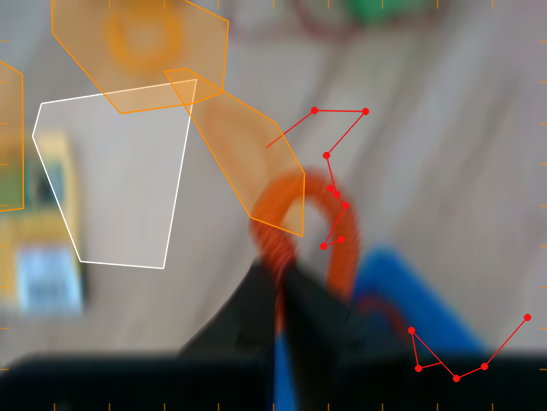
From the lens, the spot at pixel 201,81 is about 0.25 m away.
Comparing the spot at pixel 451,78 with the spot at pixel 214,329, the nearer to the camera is the spot at pixel 214,329.
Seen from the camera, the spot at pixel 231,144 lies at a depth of 0.25 m.
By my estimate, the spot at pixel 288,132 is 0.25 m from the camera.
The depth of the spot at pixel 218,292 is 0.24 m.
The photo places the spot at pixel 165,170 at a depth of 0.25 m.
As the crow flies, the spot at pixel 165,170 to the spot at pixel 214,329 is 0.20 m.
